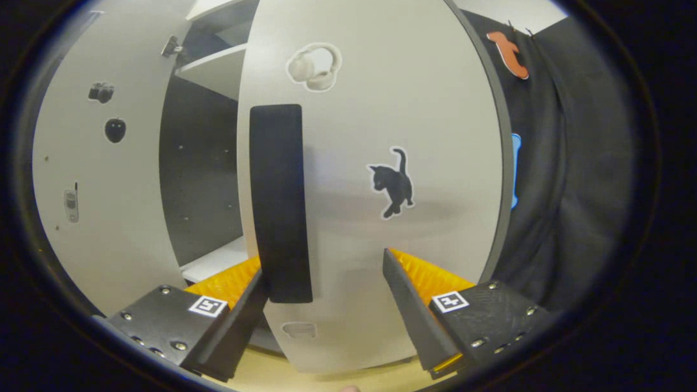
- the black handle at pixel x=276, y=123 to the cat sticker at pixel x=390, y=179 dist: 0.09 metres
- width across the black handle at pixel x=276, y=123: 0.03 metres
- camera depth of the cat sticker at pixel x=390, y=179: 0.15 metres
